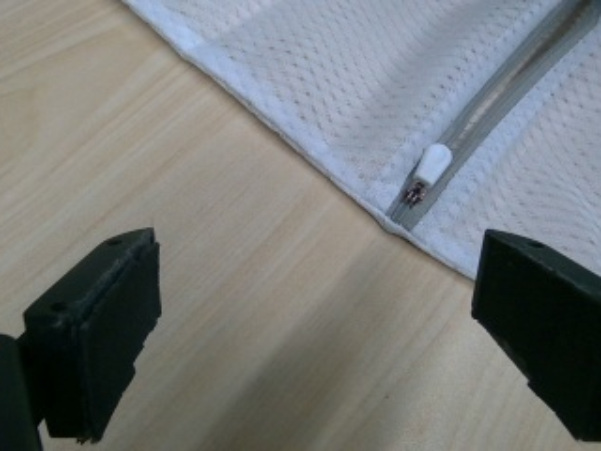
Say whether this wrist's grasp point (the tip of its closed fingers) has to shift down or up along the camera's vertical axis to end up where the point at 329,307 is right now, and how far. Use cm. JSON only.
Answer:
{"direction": "down", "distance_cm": 2.1}

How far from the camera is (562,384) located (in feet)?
0.24

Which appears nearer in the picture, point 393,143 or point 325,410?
point 325,410

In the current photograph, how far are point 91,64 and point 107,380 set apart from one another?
147mm

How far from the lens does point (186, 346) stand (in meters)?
0.13

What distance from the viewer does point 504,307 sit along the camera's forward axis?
3.47 inches

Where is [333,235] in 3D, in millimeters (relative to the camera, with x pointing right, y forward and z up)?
(12, 154, -4)

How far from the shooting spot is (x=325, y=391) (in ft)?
0.43

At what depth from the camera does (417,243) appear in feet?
0.51

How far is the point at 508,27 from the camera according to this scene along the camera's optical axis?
0.662 ft

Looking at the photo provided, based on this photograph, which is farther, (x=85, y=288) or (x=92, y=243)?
(x=92, y=243)

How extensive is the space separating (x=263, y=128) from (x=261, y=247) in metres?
0.05

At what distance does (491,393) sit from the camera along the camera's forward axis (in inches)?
5.49

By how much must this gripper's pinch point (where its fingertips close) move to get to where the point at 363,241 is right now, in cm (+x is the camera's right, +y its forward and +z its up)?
(1.9, 4.1, 0.2)

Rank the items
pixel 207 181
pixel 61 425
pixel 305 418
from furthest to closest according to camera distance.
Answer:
pixel 207 181, pixel 305 418, pixel 61 425

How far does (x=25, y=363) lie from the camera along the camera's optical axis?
0.06m

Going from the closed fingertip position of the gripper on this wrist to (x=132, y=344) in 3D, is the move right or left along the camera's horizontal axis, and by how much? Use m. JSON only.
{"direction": "left", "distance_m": 0.038}

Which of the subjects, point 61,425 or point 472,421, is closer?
point 61,425

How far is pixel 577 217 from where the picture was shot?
171mm

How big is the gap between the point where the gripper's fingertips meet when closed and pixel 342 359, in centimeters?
4.5

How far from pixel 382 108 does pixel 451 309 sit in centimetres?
8.9

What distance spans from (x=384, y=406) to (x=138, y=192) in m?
0.11

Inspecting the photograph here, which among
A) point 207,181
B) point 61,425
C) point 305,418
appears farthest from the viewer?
point 207,181

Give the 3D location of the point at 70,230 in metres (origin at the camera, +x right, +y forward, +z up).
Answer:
(-0.081, 0.140, -0.002)

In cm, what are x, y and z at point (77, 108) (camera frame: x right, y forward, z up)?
(-8.9, 15.9, 4.7)

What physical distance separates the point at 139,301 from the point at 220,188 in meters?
0.08

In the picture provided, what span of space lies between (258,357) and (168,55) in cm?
13.3
